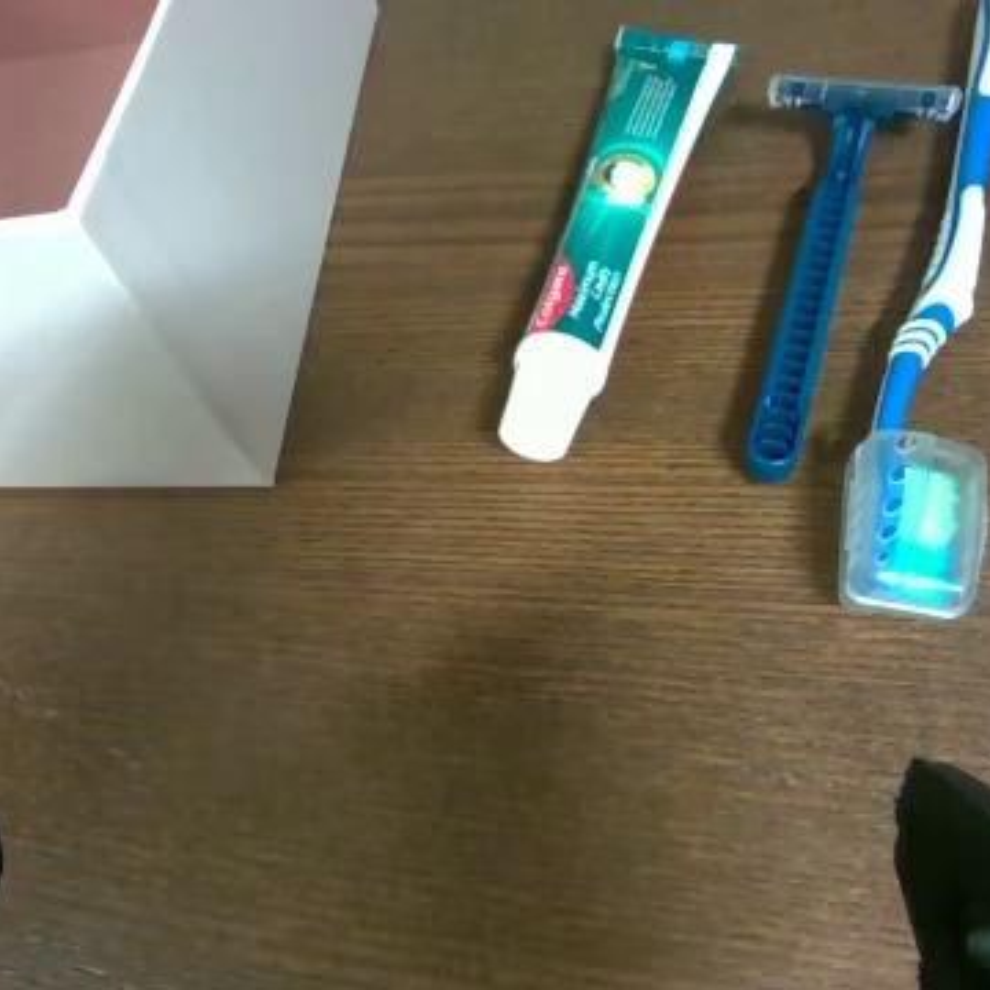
From the wrist camera's view, on which side of the gripper, right or left, could another object sit while sharing the blue razor at (862, 105)'s side? Return JSON.

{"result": "right"}

Is a left pan the correct fix for the toothpaste tube at (672, 70) being off-centre? Return JSON.

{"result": "no"}

If the gripper must move toward the toothpaste tube at (672, 70), should it shift left or right in this view? Return JSON.

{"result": "right"}

